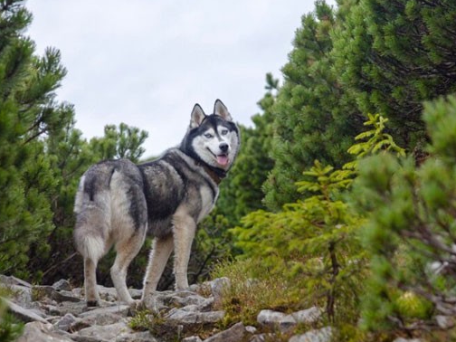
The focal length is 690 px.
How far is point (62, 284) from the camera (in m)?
12.211
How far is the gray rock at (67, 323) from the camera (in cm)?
875.8
